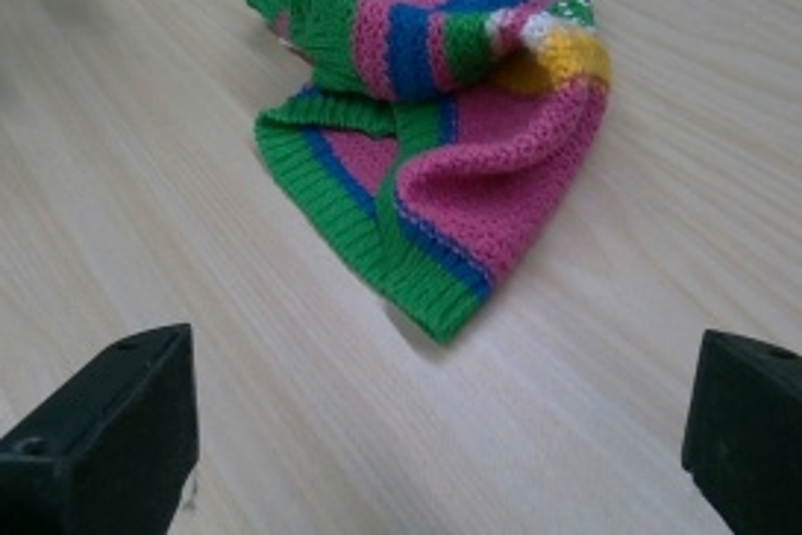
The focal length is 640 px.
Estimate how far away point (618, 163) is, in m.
0.23
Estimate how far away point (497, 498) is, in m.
0.17
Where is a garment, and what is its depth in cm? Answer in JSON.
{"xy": [448, 121], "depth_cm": 22.1}
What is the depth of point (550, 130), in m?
0.18
